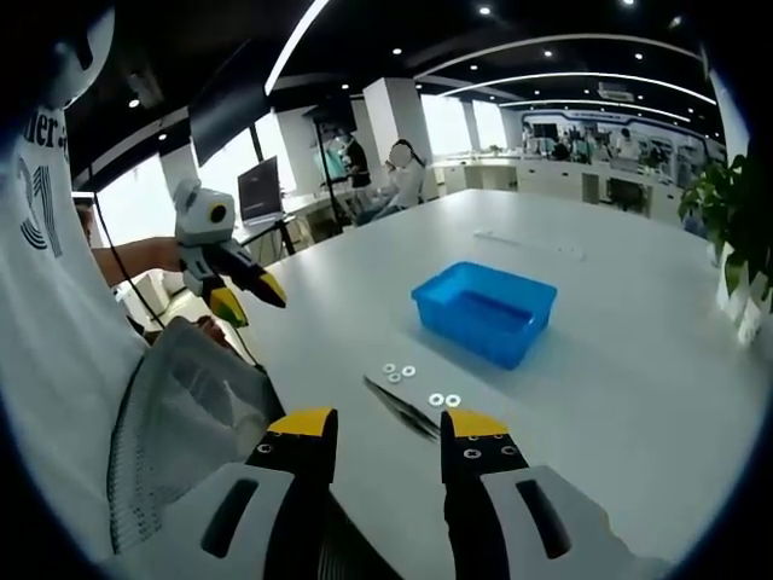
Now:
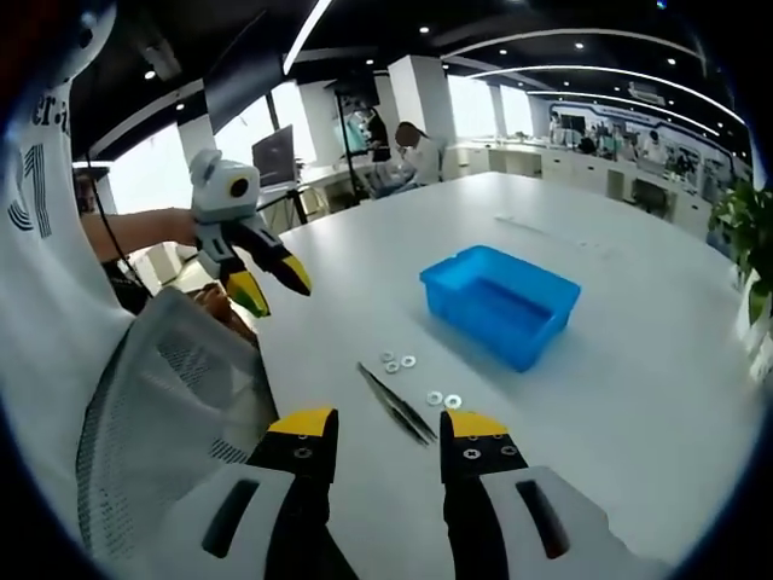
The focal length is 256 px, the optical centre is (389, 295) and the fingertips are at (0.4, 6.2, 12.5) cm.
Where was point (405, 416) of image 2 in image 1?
[414, 418]
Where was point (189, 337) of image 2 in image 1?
[201, 364]
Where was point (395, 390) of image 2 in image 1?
[401, 396]
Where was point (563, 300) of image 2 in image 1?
[542, 302]
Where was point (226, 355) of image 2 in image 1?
[236, 379]
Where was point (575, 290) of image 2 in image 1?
[552, 292]
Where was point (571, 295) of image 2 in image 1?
[549, 297]
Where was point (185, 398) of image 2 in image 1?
[202, 419]
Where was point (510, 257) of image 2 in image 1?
[490, 270]
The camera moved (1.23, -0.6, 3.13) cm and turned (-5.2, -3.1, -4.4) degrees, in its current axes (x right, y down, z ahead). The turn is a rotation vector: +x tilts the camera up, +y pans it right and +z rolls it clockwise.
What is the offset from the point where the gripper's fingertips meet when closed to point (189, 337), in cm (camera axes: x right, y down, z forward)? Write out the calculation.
In image 1: (201, 364)
Lens distortion: too large to triangulate
Depth ≈ 22.9 cm
Right of the camera ≈ -23.4 cm
Down from the camera ≈ 4.9 cm
Offset = (right, down, depth) - fingertips = (-23.4, 4.9, 22.9) - (0.4, 6.2, 12.5) = (-23.8, -1.3, 10.4) cm
Would closing now pinch that exact spot? no
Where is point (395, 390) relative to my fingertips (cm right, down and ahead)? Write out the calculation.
In image 1: (401, 396)
Lens distortion: too large to triangulate
Depth ≈ 23.9 cm
Right of the camera ≈ 0.6 cm
Down from the camera ≈ 9.3 cm
Offset = (right, down, depth) - fingertips = (0.6, 9.3, 23.9) - (0.4, 6.2, 12.5) = (0.2, 3.1, 11.4) cm
Would closing now pinch that exact spot? no
